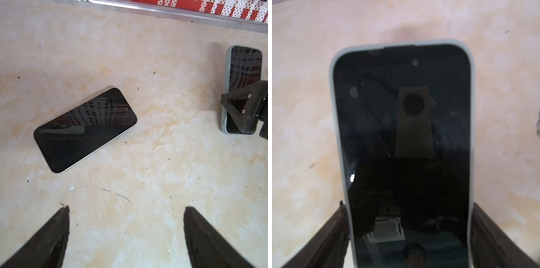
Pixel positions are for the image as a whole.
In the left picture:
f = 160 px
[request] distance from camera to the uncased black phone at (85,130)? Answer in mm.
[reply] Estimated at 236 mm.
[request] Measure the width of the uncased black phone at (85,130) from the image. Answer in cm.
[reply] Maybe 6.9 cm.
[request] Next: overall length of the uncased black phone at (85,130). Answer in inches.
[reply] Estimated 5.7 in.
